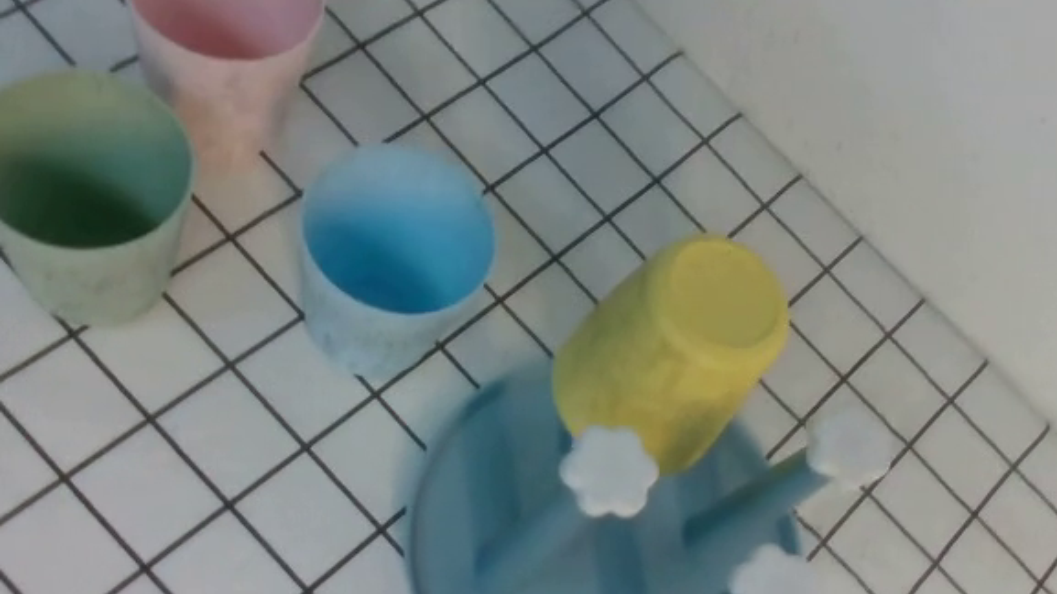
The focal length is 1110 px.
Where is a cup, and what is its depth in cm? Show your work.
Location: (96, 154)
Edges: (97, 74), (97, 323)
Size in the image = 323 - 74 = 249 px
True size ~ 10.1 cm
Distance = focal length * true size / size in the image = 1110 * 10.1 / 249 = 45.0 cm
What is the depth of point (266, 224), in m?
0.515
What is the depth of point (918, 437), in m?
0.590
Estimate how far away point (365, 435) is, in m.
0.493
